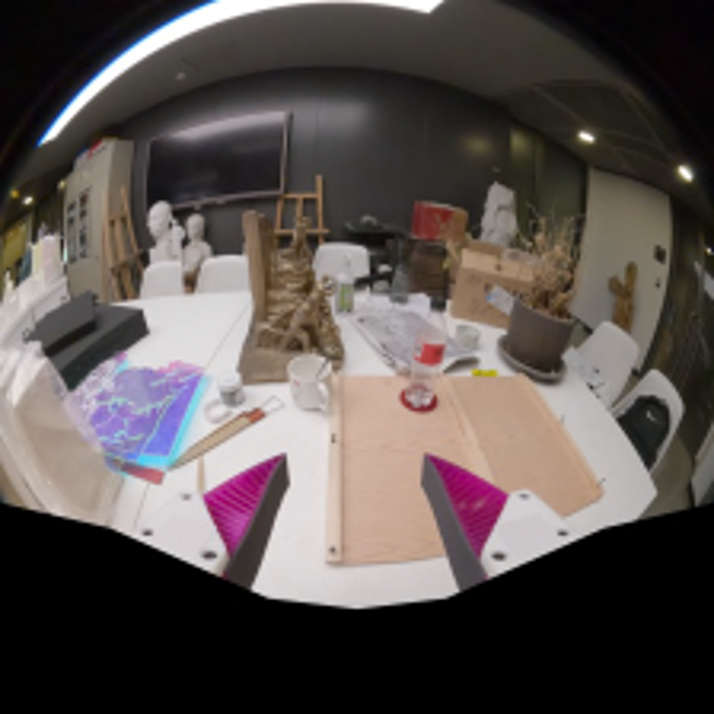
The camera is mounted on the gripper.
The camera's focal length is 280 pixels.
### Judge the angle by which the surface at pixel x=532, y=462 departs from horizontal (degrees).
about 1°

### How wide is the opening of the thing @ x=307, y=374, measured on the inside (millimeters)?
about 82 millimetres

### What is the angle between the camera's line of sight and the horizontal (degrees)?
about 33°

